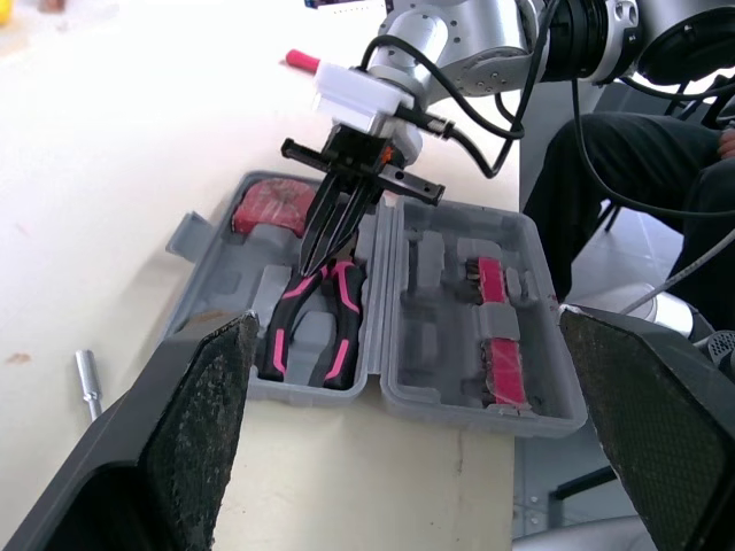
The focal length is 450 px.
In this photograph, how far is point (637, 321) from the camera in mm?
82

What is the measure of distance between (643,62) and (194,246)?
335mm

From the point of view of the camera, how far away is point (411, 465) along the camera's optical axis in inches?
9.57

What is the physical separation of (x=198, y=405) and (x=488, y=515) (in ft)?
0.676

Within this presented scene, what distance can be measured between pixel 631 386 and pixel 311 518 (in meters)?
0.188

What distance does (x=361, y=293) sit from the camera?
0.303 m

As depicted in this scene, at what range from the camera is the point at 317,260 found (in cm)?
29.8

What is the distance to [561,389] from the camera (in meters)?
0.262

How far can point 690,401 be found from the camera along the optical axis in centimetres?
6.3

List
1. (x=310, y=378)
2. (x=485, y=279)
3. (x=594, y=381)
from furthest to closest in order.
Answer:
(x=485, y=279) → (x=310, y=378) → (x=594, y=381)

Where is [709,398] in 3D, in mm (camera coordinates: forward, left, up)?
(62, -46, -16)

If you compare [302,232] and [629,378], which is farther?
[302,232]

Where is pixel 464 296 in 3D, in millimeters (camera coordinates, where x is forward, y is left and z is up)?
(314, -64, -12)

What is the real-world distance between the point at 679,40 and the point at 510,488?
299 millimetres

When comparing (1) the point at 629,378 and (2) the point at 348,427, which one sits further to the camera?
(2) the point at 348,427

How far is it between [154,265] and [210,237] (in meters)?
0.047

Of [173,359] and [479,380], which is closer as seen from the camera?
[173,359]

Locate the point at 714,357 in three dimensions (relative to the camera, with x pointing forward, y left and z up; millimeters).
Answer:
(386, -290, -66)

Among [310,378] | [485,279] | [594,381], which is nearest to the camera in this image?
[594,381]

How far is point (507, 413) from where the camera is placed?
24.3 cm

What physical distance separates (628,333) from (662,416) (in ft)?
0.045

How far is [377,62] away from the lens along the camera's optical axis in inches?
11.13

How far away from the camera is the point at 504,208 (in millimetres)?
411
